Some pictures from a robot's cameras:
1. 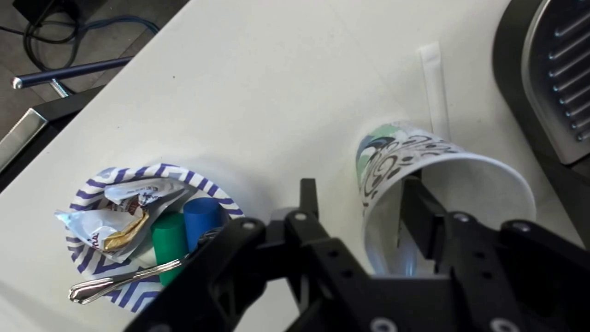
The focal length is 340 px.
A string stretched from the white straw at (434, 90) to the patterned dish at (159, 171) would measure 21.3 centimeters.
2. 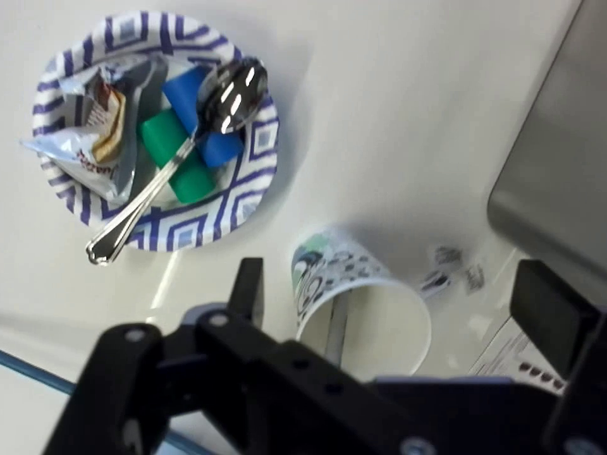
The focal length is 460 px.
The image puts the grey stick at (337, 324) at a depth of 29.4 centimeters.
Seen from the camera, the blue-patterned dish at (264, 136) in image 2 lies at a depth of 30.5 centimeters.
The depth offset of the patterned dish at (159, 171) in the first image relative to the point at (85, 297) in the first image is -3.7 centimeters.
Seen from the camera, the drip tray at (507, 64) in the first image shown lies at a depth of 23.4 centimeters.
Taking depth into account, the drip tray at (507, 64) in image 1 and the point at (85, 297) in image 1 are 36.9 centimeters apart.
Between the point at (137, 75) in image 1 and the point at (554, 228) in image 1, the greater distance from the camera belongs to the point at (554, 228) in image 1.
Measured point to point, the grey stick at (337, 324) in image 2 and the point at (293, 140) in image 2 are 13.9 centimeters apart.
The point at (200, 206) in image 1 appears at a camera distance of 27.7 centimeters.
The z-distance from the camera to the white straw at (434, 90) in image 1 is 25.8 centimeters.
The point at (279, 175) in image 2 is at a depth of 35.2 centimeters.
